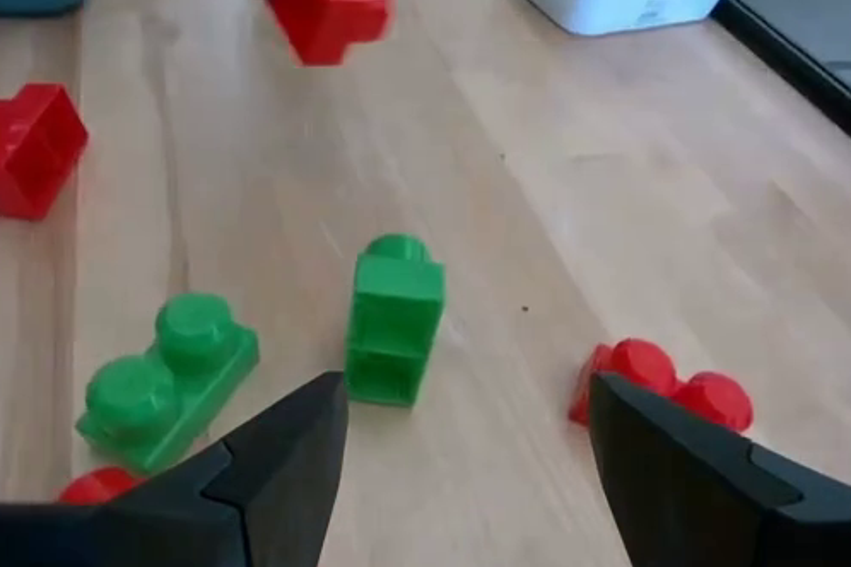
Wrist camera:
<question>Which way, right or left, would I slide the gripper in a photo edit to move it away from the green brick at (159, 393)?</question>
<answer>right</answer>
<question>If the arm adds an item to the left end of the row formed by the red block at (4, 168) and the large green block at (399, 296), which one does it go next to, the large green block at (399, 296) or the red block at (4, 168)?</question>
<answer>the red block</answer>
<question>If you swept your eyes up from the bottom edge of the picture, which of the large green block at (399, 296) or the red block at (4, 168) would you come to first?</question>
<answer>the large green block</answer>
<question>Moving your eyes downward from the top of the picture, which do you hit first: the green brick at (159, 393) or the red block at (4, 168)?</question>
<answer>the red block</answer>
